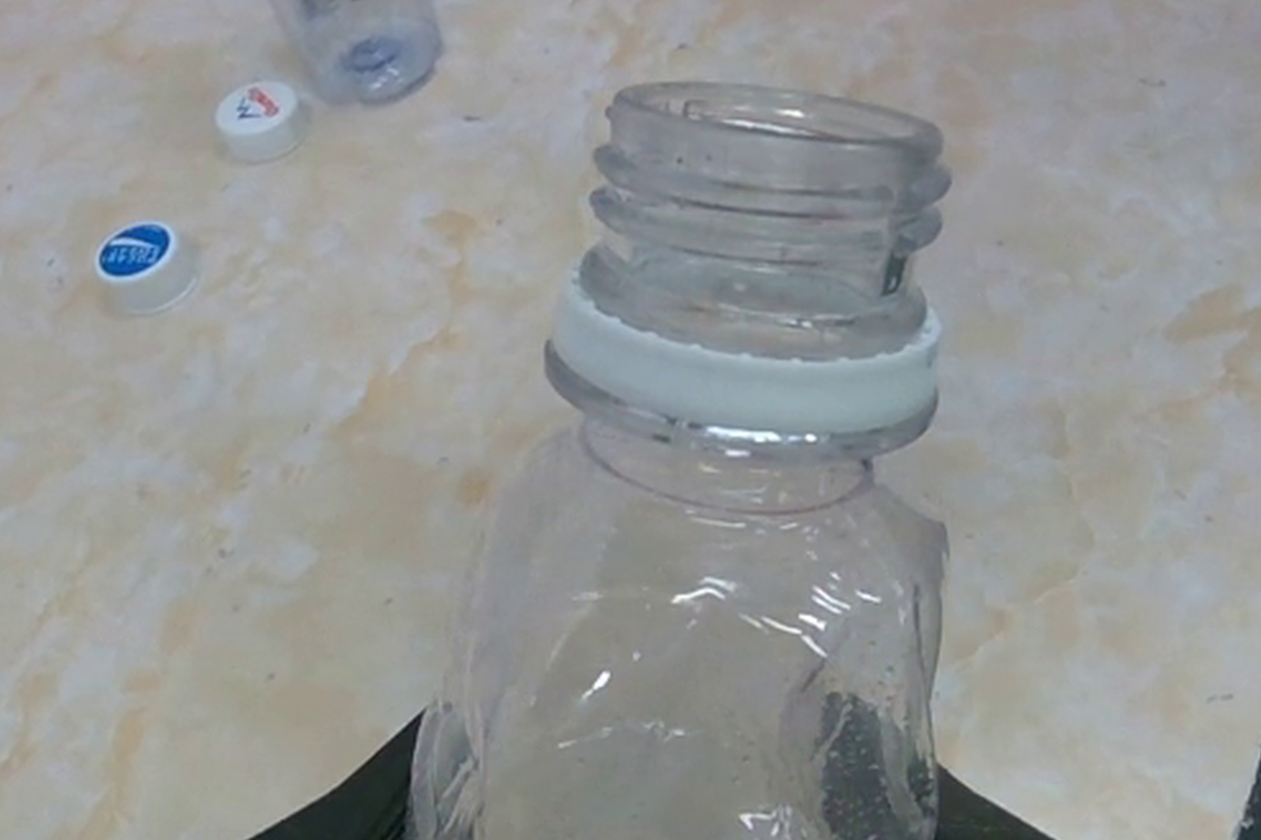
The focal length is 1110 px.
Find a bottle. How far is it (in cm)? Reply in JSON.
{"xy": [358, 16], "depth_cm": 38.6}
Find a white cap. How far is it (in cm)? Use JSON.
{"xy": [261, 113], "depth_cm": 40.1}
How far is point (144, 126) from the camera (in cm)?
42.7
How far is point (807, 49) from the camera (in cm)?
39.9
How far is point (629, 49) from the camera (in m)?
0.413
